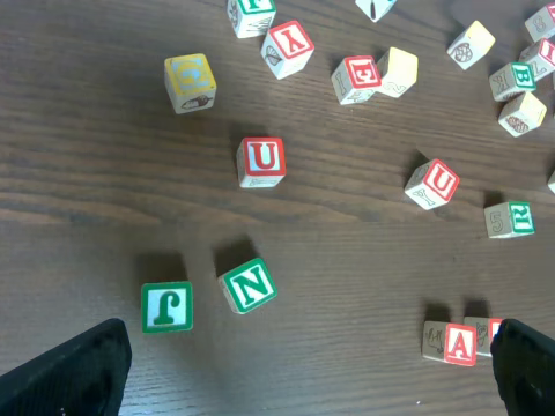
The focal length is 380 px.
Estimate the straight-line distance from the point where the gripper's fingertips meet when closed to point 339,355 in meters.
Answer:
0.217

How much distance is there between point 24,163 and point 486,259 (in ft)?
1.278

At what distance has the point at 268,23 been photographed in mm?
315

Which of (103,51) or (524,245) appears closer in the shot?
(103,51)

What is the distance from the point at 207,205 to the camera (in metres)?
0.292

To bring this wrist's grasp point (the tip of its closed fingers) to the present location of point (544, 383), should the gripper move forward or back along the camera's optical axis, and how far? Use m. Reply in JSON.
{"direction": "back", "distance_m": 0.027}

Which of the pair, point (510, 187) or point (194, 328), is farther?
point (510, 187)

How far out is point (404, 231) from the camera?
13.00 inches

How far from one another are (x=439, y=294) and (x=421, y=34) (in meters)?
0.273

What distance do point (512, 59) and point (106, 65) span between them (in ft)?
1.424

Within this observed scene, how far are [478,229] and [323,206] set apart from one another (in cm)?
16.4

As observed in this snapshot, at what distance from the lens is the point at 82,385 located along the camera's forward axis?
8.4cm

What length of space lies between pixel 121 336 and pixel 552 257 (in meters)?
0.426

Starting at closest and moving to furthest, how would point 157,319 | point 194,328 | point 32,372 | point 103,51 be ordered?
point 32,372
point 157,319
point 194,328
point 103,51

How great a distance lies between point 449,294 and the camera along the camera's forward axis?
328 millimetres

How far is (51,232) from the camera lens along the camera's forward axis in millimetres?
261

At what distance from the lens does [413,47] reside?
383mm

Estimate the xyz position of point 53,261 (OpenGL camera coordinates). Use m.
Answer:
(-0.146, -0.035, -0.258)

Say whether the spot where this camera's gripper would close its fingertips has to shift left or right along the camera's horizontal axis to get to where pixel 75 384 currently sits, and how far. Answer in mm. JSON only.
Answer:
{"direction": "left", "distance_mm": 49}

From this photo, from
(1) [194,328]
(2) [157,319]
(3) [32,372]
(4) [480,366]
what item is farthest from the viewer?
(4) [480,366]

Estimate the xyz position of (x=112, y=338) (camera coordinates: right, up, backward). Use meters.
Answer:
(-0.039, -0.031, -0.093)

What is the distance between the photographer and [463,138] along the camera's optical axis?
1.224 ft

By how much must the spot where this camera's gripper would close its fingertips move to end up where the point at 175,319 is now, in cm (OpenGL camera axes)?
(-7.0, -3.6, -14.4)

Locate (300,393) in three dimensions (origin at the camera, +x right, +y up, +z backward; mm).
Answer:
(17, -138, -277)

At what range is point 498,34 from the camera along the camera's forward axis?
426mm

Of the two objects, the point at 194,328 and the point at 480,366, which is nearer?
the point at 194,328

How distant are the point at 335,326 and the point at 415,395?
9.0cm
